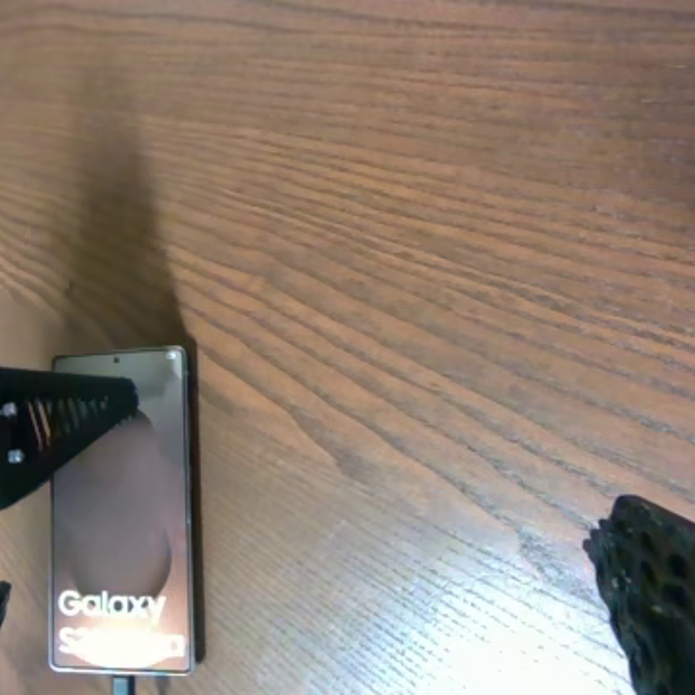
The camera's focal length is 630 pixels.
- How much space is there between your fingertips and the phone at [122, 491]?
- The phone at [122, 491] is 0.253 meters away.
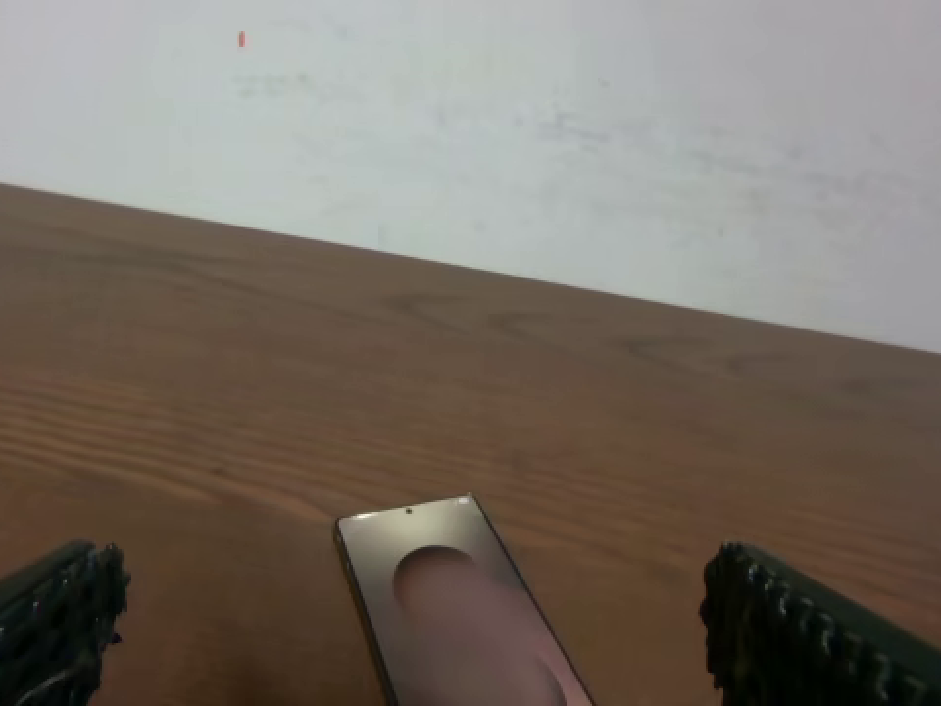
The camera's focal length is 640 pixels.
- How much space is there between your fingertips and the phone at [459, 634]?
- The phone at [459, 634] is 0.201 meters away.
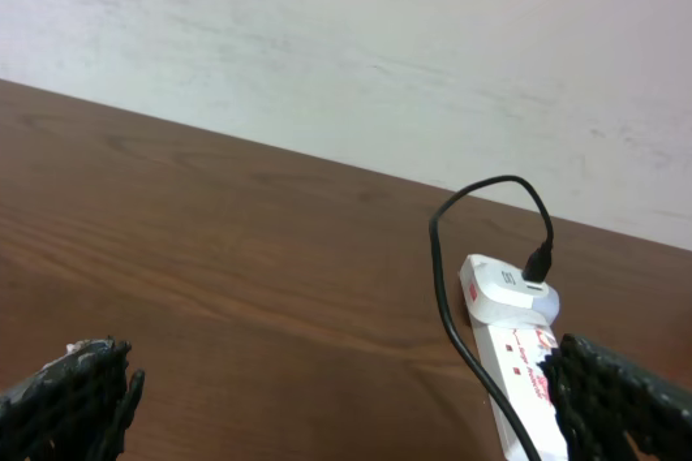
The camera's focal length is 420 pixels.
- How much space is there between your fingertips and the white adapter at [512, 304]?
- The white adapter at [512, 304] is 0.271 meters away.
